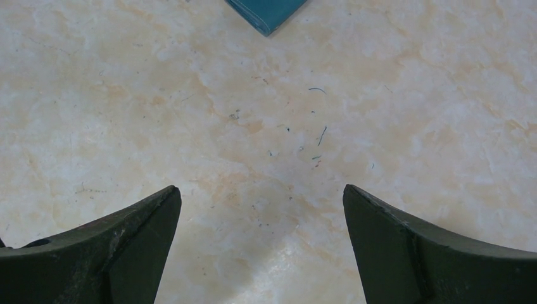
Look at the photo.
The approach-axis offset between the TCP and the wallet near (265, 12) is 9.5 inches.
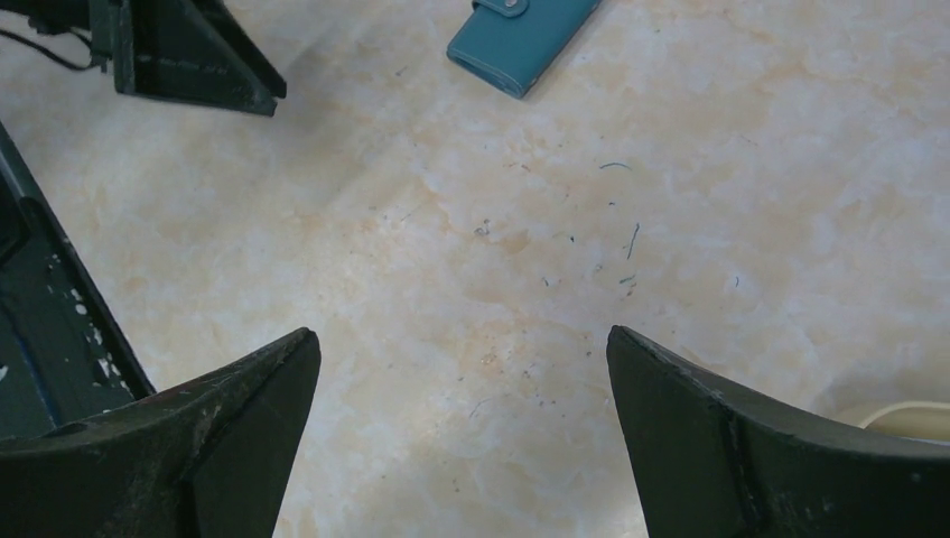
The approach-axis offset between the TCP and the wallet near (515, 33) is 11.0 inches.
